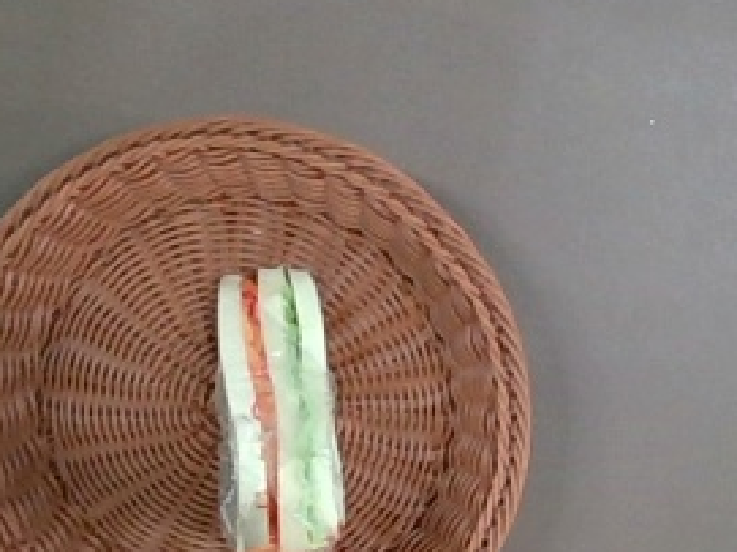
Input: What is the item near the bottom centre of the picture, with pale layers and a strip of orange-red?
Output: A wrapped sandwich
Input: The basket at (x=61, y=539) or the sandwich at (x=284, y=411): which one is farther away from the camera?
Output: basket
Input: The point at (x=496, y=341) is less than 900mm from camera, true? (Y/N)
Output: Y
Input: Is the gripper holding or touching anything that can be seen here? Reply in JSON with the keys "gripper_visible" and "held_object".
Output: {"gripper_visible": false, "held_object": null}
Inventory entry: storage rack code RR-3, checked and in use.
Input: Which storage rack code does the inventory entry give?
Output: The inventory entry gives the storage rack code RR-3.
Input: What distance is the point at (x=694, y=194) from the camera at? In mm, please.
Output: 549
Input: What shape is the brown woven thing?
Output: Round
